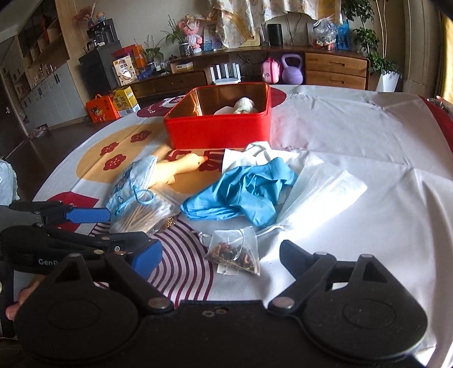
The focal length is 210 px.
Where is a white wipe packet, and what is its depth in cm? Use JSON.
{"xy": [325, 189], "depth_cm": 22.4}
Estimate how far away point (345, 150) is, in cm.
30.5
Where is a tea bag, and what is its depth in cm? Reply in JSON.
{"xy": [234, 250], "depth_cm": 19.1}
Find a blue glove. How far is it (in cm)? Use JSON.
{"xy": [243, 192], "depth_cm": 21.0}
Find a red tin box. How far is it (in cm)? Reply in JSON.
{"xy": [218, 131], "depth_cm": 33.4}
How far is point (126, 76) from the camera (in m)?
1.89
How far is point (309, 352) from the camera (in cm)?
3.7
